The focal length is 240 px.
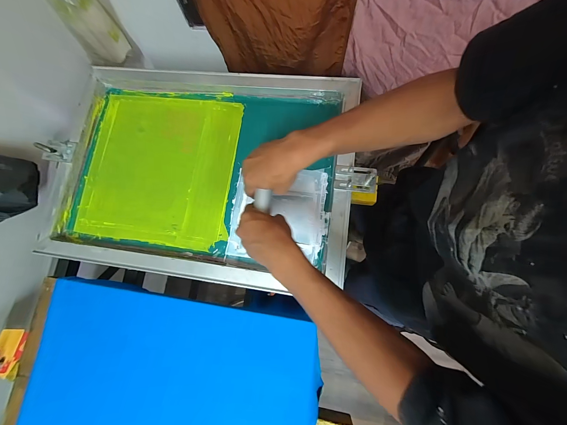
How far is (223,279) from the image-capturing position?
0.468 metres

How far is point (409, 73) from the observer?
0.547m

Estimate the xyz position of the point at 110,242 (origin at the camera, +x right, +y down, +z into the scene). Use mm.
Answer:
(-384, 67, 532)

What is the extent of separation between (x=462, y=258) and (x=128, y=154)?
0.661m

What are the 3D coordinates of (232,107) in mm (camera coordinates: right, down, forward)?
(-119, -247, 563)

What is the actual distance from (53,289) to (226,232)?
424mm

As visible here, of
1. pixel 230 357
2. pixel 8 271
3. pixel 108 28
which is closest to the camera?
pixel 230 357

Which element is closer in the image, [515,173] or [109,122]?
[515,173]

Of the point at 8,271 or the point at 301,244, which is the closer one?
the point at 301,244

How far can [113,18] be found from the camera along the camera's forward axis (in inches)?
27.66

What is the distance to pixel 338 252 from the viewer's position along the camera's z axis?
45.8 centimetres

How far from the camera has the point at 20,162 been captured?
0.534 metres

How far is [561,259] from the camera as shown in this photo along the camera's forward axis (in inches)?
6.82

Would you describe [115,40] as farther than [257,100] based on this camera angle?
Yes

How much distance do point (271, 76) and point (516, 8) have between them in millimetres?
421

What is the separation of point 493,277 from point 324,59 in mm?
647

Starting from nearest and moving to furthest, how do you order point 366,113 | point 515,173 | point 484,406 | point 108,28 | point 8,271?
point 484,406
point 515,173
point 366,113
point 108,28
point 8,271

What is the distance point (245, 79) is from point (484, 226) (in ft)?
1.723

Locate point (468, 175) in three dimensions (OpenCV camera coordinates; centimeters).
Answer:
(22.5, -4.5, 29.2)

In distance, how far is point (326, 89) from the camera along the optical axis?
20.47 inches

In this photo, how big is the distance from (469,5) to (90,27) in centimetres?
89.6

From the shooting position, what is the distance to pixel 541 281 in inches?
7.29

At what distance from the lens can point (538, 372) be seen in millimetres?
191
